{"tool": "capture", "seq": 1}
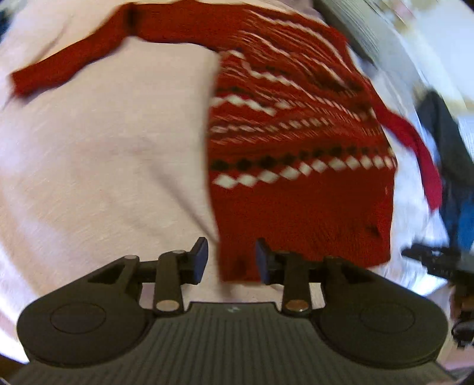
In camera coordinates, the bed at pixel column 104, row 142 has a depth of 22.2 centimeters.
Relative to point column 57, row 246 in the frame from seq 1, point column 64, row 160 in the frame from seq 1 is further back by 2.8 centimeters.
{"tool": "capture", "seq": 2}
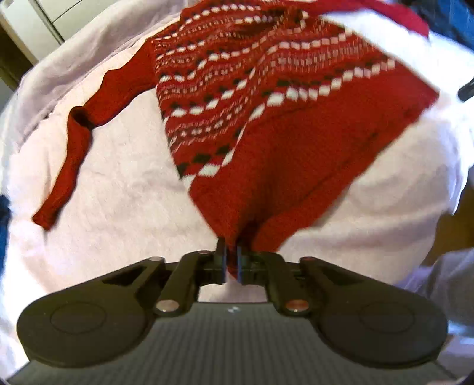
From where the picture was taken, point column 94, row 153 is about 34.0 centimeters away.
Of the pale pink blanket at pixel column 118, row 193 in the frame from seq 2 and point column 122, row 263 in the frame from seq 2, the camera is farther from the pale pink blanket at pixel column 118, row 193 in the frame from seq 2.
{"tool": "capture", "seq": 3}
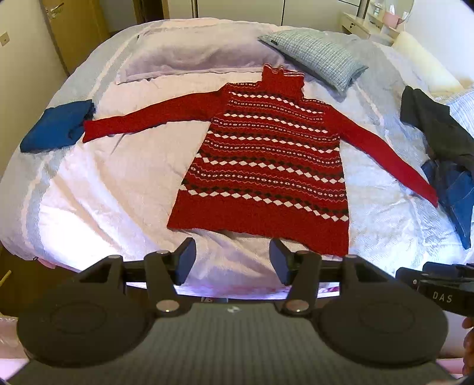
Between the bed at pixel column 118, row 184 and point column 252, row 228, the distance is 34.2 centimeters.
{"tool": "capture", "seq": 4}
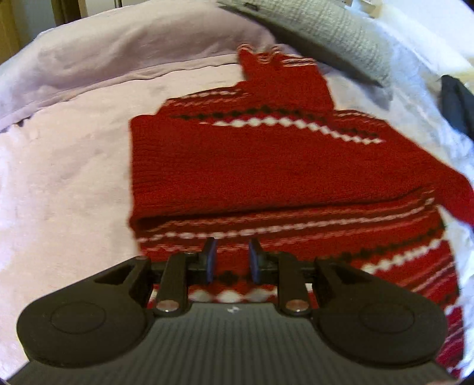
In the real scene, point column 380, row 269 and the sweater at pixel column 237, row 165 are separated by 19.1 centimeters, point to point.
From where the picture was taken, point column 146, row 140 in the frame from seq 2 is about 31.5 centimeters away.
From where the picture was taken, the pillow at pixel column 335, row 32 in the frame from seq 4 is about 31.8 centimeters away.
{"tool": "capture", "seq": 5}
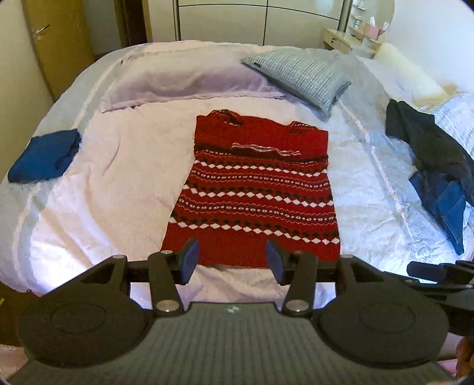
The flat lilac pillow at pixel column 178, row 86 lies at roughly 79.4 centimeters from the camera.
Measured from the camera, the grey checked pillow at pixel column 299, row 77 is 75.6 centimeters away.
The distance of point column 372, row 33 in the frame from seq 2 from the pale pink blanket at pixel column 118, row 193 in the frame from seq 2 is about 61.7 centimeters.
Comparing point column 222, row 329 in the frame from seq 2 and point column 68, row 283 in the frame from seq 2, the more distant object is point column 68, row 283 in the frame from seq 2.
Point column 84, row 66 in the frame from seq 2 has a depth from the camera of 43.2 centimeters.
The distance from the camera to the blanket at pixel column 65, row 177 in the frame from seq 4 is 23.3 centimeters.
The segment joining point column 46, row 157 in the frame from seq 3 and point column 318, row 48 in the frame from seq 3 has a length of 108.3 centimeters.
